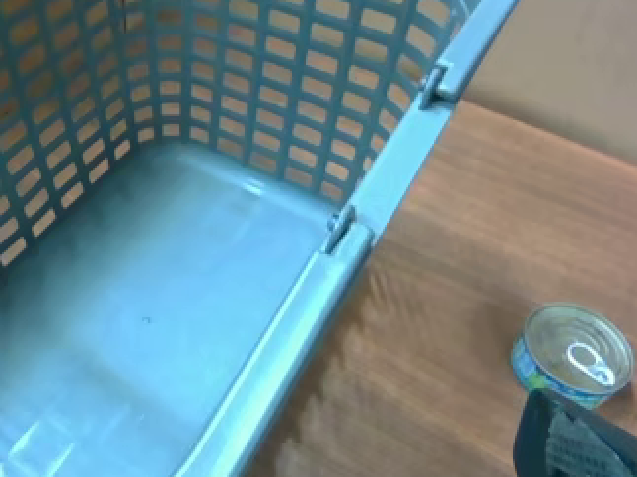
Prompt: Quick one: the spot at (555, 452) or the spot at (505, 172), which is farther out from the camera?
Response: The spot at (505, 172), it's more distant.

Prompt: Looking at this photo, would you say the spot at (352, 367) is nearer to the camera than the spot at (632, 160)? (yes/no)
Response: Yes

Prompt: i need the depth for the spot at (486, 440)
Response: Its depth is about 49.4 cm.

